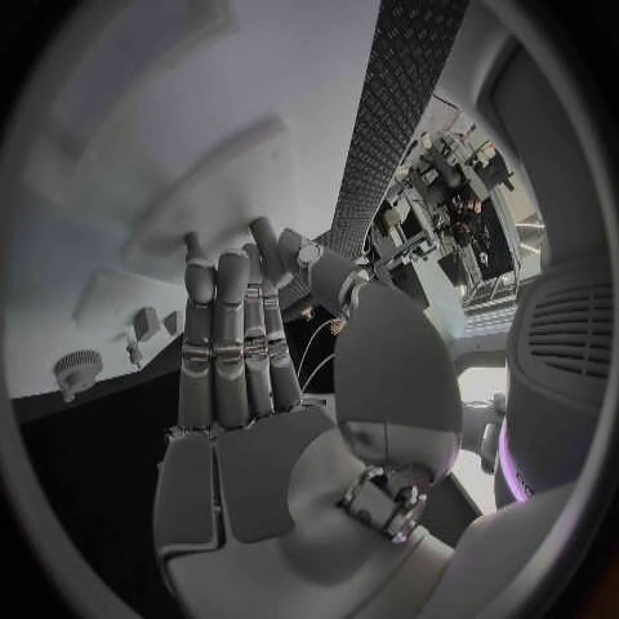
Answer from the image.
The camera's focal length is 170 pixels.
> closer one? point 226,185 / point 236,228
point 226,185
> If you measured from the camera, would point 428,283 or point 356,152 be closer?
point 356,152
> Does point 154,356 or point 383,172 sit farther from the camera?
point 154,356
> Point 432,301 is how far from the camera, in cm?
241.4
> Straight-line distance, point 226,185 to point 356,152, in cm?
10.7
